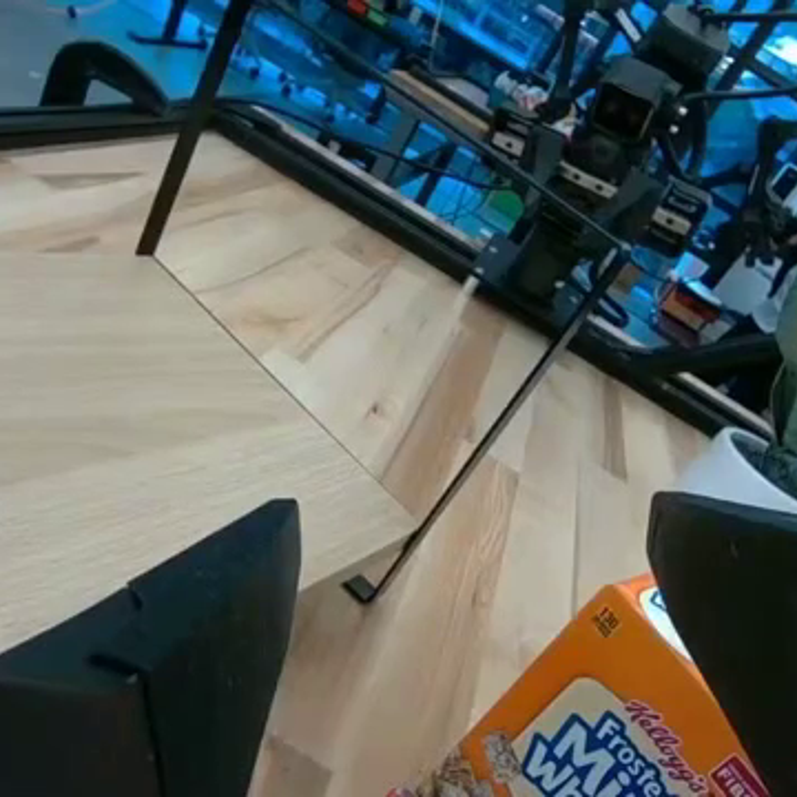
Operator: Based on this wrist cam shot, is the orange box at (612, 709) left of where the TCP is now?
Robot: No.
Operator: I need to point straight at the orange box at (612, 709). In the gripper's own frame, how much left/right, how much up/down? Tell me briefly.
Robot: The gripper should go 4 centimeters right and 8 centimeters down.
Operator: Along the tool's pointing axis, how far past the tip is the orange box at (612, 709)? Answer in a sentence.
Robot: The approach-axis offset between the TCP and the orange box at (612, 709) is 5 centimeters.
